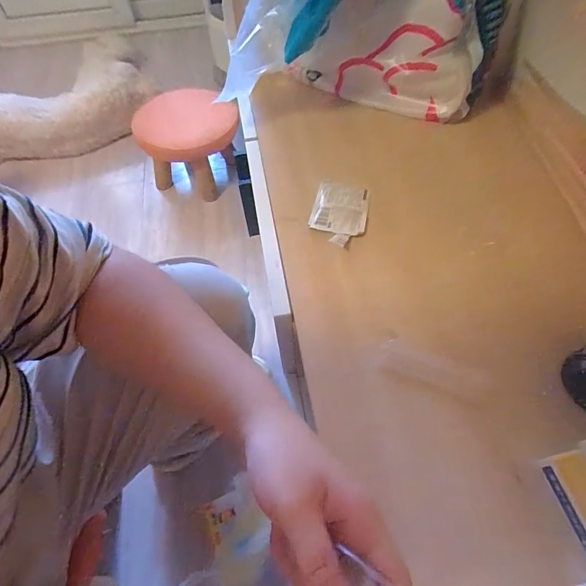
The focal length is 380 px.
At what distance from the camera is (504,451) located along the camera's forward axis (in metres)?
0.31

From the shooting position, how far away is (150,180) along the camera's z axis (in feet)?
3.89

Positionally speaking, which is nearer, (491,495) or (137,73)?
(491,495)

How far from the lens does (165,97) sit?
1159 mm

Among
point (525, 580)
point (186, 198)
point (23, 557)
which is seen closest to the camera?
point (525, 580)

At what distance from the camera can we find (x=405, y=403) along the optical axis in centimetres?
33.2

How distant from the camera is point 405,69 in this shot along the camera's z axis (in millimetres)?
497

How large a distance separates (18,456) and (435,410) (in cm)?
34.0

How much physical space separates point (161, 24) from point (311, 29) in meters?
1.73

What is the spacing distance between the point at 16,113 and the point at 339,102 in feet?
3.70

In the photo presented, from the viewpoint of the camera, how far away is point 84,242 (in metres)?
0.31

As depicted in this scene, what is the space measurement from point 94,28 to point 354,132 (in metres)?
1.98

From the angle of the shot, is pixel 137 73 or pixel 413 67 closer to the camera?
pixel 413 67

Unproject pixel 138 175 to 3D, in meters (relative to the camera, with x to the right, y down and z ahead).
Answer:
(-0.481, -0.364, 1.167)

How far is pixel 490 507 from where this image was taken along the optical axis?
29.3cm

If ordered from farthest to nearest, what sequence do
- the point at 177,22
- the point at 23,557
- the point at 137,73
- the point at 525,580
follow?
the point at 177,22
the point at 137,73
the point at 23,557
the point at 525,580

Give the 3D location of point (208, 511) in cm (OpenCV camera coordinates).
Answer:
(-15.2, 39.0, 67.1)

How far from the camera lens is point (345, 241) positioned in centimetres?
42.4

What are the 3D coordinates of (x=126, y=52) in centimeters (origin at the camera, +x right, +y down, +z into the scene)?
(-79.3, -114.6, 178.7)

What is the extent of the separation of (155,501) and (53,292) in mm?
552

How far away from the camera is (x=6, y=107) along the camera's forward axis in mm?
1155

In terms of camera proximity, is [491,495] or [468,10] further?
[468,10]

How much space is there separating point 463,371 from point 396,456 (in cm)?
9.8
